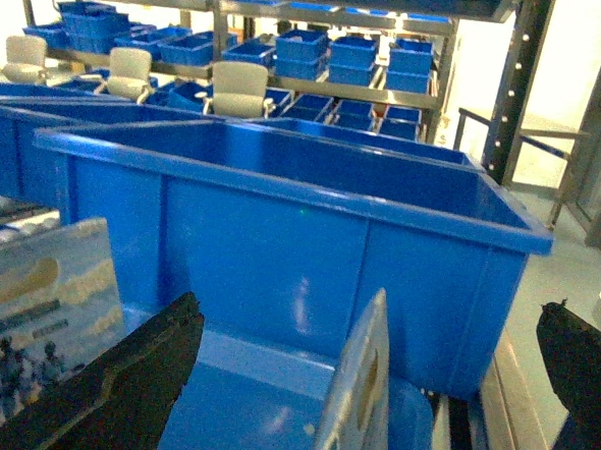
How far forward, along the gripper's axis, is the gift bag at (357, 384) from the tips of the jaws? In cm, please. roughly 3.4 centimetres
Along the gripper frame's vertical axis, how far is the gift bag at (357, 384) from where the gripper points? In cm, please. down: 7.6 centimetres
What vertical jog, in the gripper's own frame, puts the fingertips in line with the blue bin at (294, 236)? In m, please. down: 0.124 metres
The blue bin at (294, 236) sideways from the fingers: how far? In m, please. left: 0.046 metres
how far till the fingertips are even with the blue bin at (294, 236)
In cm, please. roughly 21.7 centimetres
